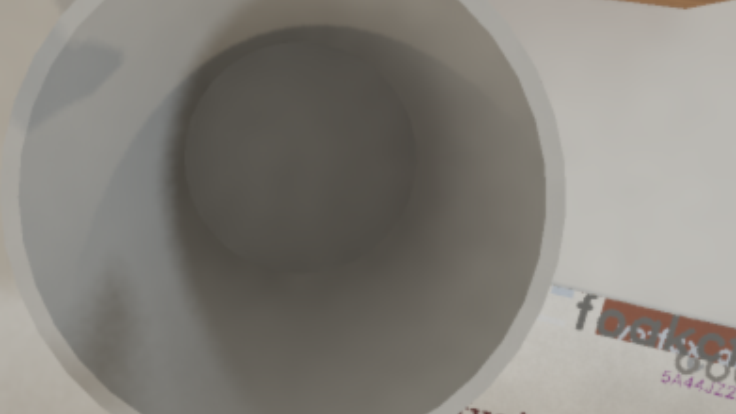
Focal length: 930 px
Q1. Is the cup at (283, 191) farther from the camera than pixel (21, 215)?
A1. yes

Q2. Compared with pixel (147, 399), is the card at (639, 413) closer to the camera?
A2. no

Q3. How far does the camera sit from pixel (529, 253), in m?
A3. about 0.152 m

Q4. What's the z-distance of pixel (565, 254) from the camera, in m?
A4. about 0.234 m

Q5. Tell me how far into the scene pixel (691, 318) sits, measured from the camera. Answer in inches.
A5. about 9.3 in

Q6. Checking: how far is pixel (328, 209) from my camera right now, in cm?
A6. about 22.7 cm

